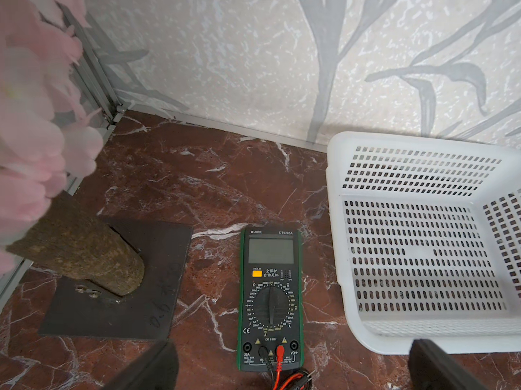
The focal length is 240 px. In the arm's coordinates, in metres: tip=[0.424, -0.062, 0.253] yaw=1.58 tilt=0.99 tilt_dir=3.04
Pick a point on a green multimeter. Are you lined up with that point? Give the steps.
Green multimeter: pixel (271, 319)
Spot straight below the gripper: (261, 358)
Offset right in the picture ≈ 0.009 m
Offset up in the picture ≈ 0.039 m
Picture right, in the arm's axes = (cos(yaw), sin(yaw)) = (cos(1.58), sin(1.58)) = (-0.009, 1.000)
Picture up, in the arm's axes = (-sin(yaw), cos(yaw)) = (-1.000, -0.009)
Move = offset right * picture right + offset up * picture up = 0.009 * (-0.009, 1.000) + 0.039 * (-1.000, -0.009) = (-0.039, 0.009) m
Goal = tip + move = (0.424, -0.062) + (-0.039, 0.009) = (0.385, -0.053) m
Distance to move = sqrt((-0.039)^2 + 0.009^2) = 0.040 m
Lined up (within 0.02 m)? 0.040 >= 0.02, so no
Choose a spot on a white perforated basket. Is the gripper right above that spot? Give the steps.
White perforated basket: pixel (468, 265)
Spot straight below the gripper: (261, 358)
Offset right in the picture ≈ 0.332 m
Offset up in the picture ≈ 0.124 m
Picture right, in the arm's axes = (cos(yaw), sin(yaw)) = (cos(1.58), sin(1.58)) = (-0.009, 1.000)
Picture up, in the arm's axes = (-sin(yaw), cos(yaw)) = (-1.000, -0.009)
Move = offset right * picture right + offset up * picture up = 0.332 * (-0.009, 1.000) + 0.124 * (-1.000, -0.009) = (-0.127, 0.331) m
Goal = tip + move = (0.424, -0.062) + (-0.127, 0.331) = (0.297, 0.269) m
Distance to move = sqrt((-0.127)^2 + 0.331^2) = 0.355 m
Lined up (within 0.02 m)? 0.355 >= 0.02, so no
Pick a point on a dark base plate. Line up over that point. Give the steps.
Dark base plate: pixel (78, 316)
Spot straight below the gripper: (261, 358)
Offset right in the picture ≈ -0.218 m
Offset up in the picture ≈ 0.042 m
Picture right, in the arm's axes = (cos(yaw), sin(yaw)) = (cos(1.58), sin(1.58)) = (-0.009, 1.000)
Picture up, in the arm's axes = (-sin(yaw), cos(yaw)) = (-1.000, -0.009)
Move = offset right * picture right + offset up * picture up = -0.218 * (-0.009, 1.000) + 0.042 * (-1.000, -0.009) = (-0.040, -0.218) m
Goal = tip + move = (0.424, -0.062) + (-0.040, -0.218) = (0.384, -0.280) m
Distance to move = sqrt((-0.040)^2 + (-0.218)^2) = 0.222 m
Lined up already (within 0.02 m)? 0.222 >= 0.02, so no
